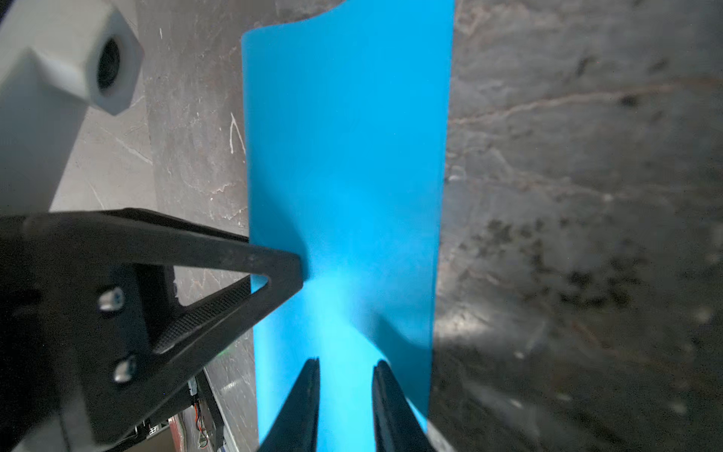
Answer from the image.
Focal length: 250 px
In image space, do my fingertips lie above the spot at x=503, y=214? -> no
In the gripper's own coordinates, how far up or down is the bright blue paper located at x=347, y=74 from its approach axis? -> 92 mm up
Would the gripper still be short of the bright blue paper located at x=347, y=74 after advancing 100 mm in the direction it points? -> no
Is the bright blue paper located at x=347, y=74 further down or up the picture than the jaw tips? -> up
